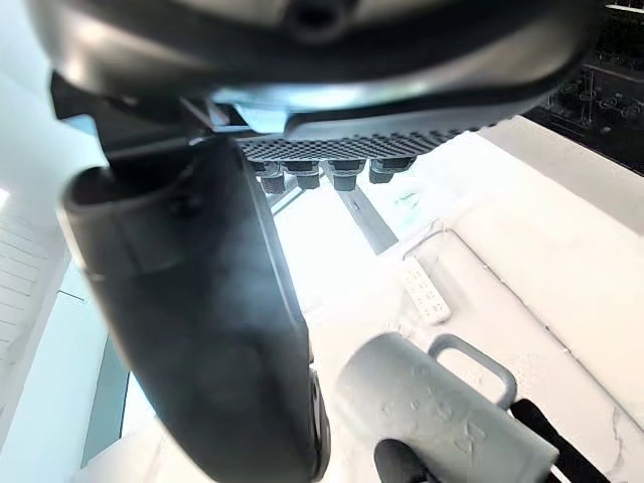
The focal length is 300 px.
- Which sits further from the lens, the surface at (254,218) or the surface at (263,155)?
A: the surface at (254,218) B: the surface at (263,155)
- B
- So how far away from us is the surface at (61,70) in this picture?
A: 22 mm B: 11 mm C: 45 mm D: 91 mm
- C
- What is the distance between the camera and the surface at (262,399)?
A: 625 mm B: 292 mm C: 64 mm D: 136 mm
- C
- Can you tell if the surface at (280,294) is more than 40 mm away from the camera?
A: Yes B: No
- A
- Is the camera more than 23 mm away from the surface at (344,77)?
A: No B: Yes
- B
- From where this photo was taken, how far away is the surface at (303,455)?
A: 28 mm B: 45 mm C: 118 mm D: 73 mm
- D
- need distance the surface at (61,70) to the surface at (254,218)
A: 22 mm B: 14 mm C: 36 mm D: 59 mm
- C
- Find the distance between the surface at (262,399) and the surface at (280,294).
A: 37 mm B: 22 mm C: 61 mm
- B
